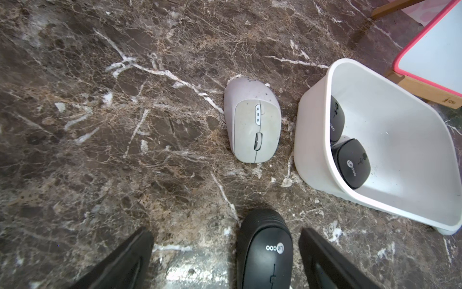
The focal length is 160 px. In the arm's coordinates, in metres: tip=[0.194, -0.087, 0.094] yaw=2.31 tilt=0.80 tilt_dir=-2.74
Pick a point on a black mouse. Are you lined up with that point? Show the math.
Black mouse: at (265, 252)
Where the gripper would land if lowered straight down: (199, 216)
Offset right in the image ≈ 0.059 m
Offset up in the image ≈ -0.029 m
Image right, in the arm's axes = (cos(yaw), sin(yaw)) = (cos(2.31), sin(2.31)) = (-0.674, 0.739)
Image up, in the arm's axes = (-sin(yaw), cos(yaw)) = (-0.739, -0.674)
Move = offset right * image right + offset up * image up = 0.059 * (-0.674, 0.739) + (-0.029) * (-0.739, -0.674) = (-0.018, 0.063) m
Target = tip + move = (0.194, -0.087) + (-0.018, 0.063) = (0.176, -0.024) m
Length of the move = sqrt((-0.018)^2 + 0.063^2) = 0.066 m
Lined up (within 0.02 m)? 0.066 >= 0.02, so no
